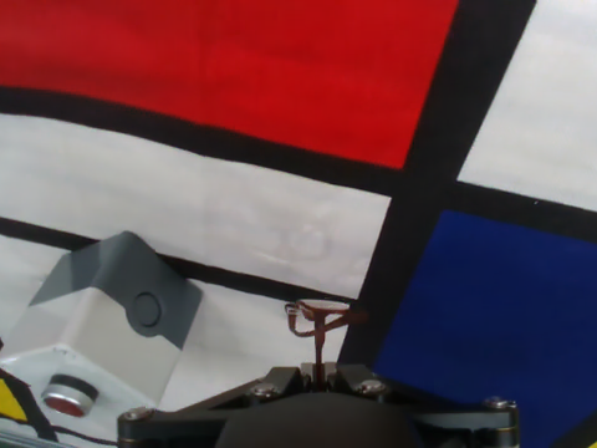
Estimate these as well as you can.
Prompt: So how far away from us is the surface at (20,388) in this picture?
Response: 0.615 m

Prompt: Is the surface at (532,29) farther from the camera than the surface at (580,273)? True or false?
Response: False

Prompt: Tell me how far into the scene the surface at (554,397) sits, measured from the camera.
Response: 0.394 m

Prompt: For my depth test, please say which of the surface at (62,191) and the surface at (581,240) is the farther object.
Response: The surface at (62,191)

